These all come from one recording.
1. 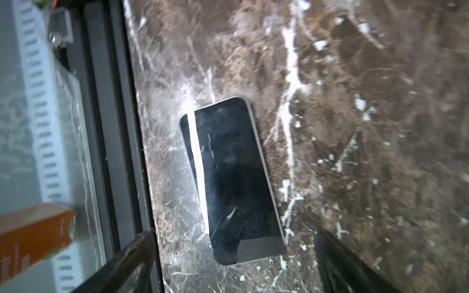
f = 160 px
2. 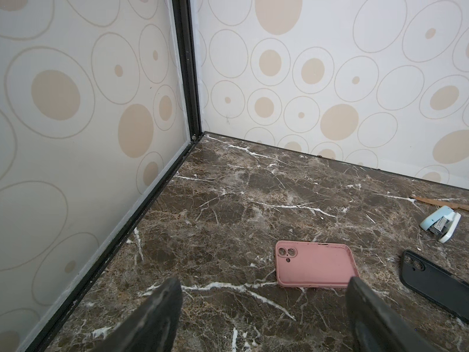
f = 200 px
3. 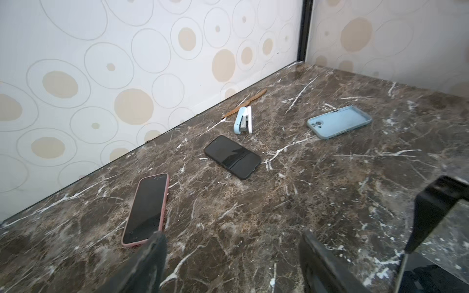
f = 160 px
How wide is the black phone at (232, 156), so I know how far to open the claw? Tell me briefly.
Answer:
Roughly 2.9 in.
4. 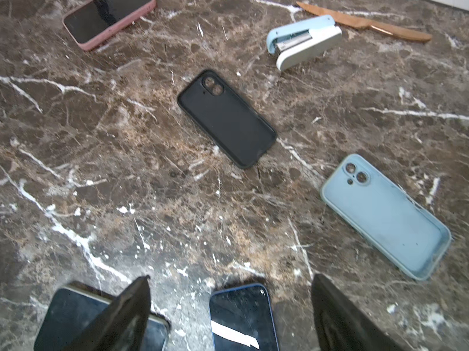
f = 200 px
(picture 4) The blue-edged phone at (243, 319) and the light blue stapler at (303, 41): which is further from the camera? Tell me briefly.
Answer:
The more distant is the light blue stapler.
